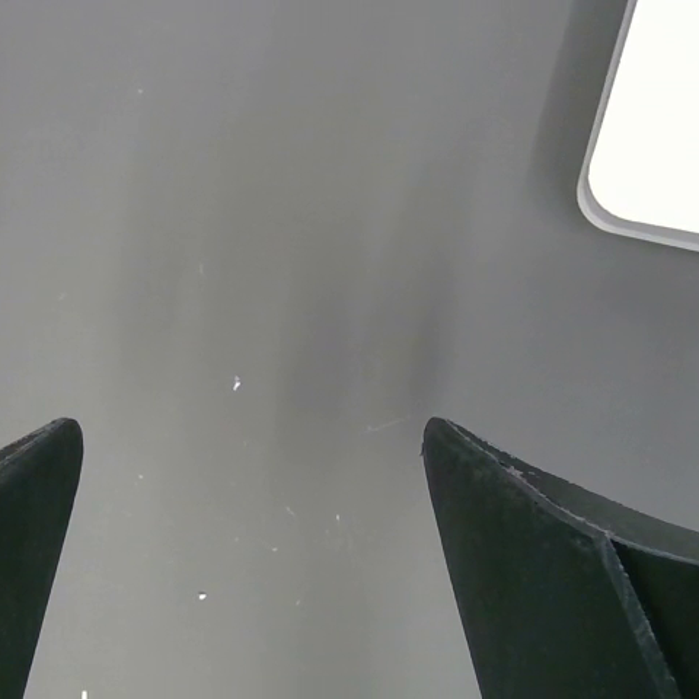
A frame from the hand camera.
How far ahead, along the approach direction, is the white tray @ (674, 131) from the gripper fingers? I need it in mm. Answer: Around 111mm.
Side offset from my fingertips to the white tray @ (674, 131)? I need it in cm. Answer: Right 15.1cm.
